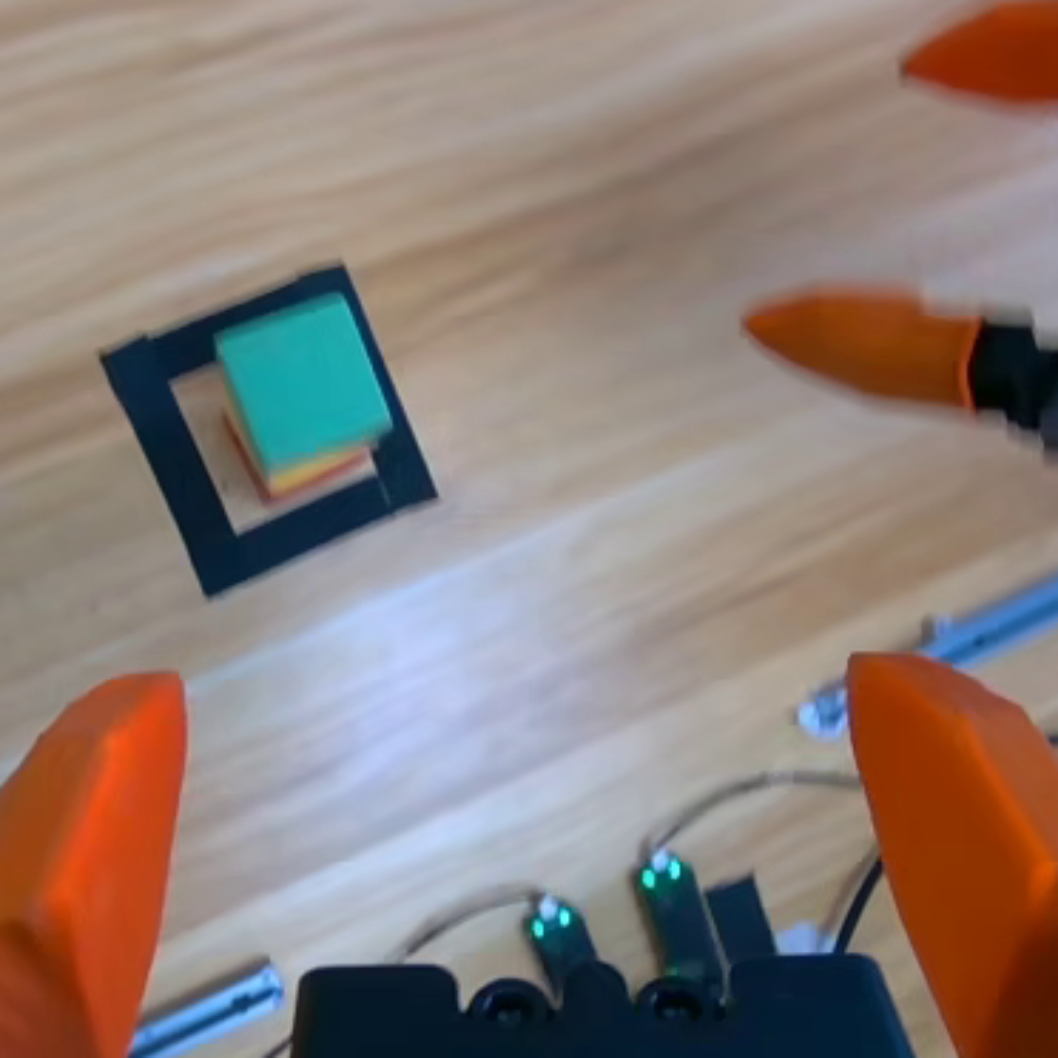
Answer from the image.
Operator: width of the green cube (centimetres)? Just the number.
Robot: 4.1
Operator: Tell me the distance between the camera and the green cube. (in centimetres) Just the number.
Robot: 32.6
